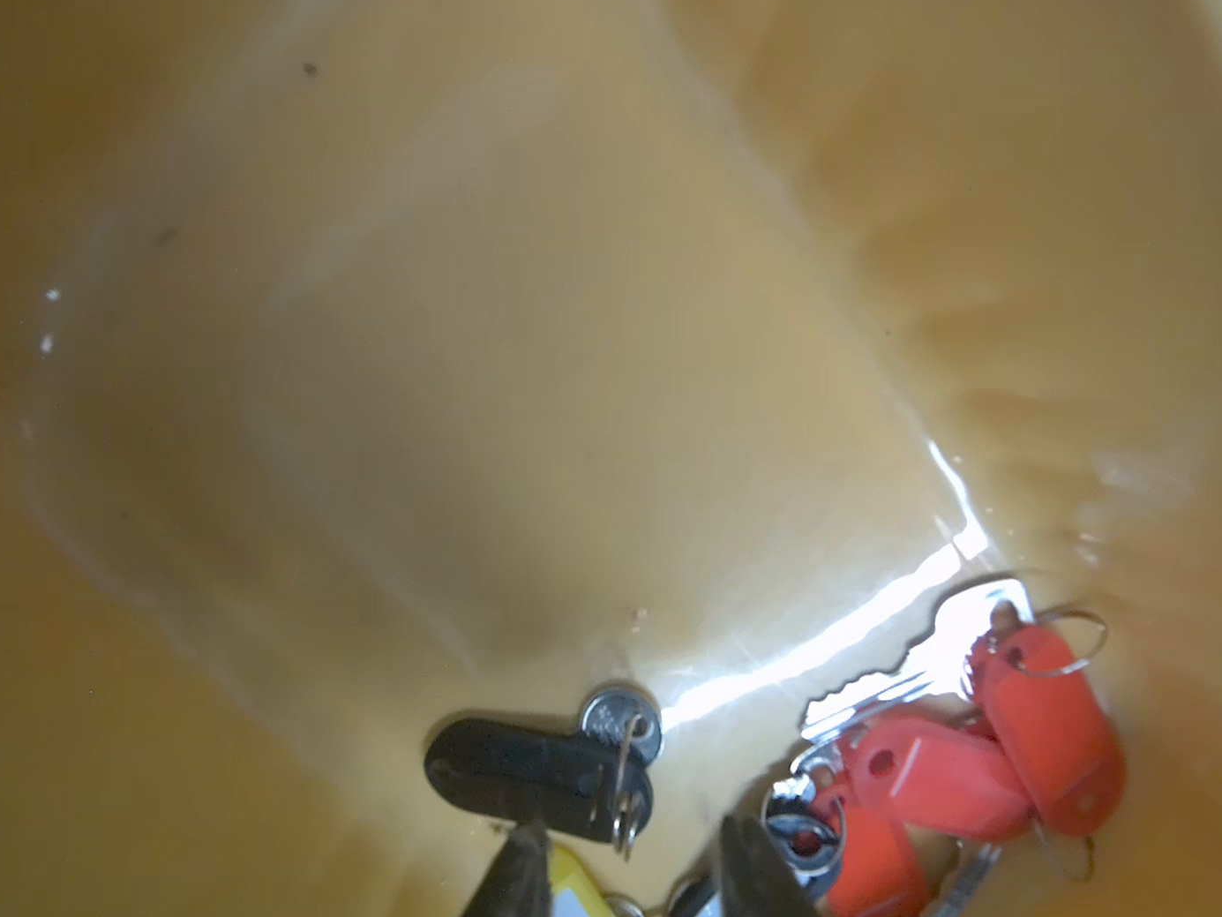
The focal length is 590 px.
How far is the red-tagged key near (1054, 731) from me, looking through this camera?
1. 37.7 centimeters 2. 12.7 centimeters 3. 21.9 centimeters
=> 2. 12.7 centimeters
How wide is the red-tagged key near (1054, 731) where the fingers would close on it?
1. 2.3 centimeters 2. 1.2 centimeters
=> 1. 2.3 centimeters
